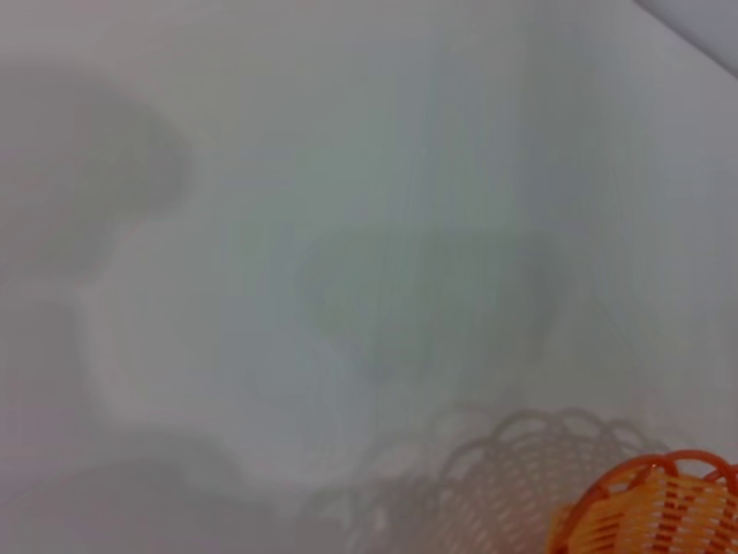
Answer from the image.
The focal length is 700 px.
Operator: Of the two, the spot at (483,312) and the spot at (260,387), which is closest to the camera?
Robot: the spot at (260,387)
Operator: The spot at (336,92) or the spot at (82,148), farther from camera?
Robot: the spot at (336,92)
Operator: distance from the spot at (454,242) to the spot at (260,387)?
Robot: 83 mm
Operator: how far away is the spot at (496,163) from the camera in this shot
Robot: 241 mm
